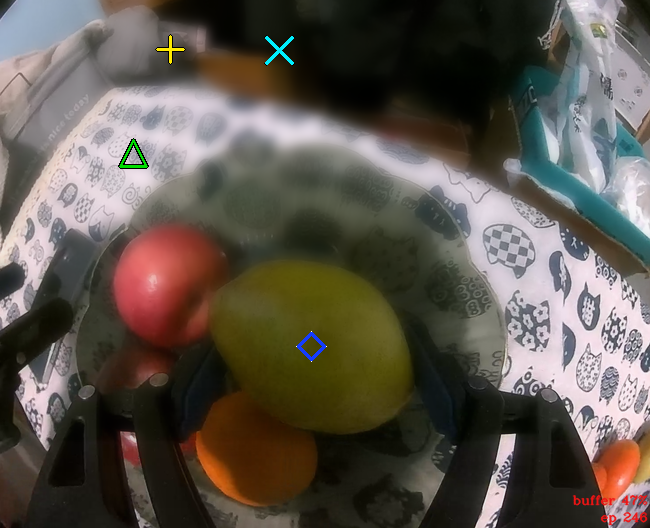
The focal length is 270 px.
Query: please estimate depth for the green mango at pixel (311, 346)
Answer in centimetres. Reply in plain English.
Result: About 7.8 cm.
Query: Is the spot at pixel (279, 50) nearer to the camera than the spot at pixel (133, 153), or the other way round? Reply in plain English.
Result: Should be the spot at pixel (133, 153).
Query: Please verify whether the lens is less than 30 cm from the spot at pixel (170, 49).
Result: nope
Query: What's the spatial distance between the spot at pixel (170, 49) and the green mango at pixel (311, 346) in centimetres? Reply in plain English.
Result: I get 73.6 cm.
